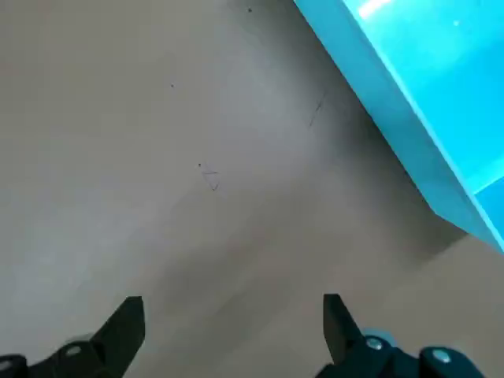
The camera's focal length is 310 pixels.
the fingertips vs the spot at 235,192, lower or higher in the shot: Lower.
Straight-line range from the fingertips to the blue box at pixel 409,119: 0.173 meters.
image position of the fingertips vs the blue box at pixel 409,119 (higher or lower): Lower.
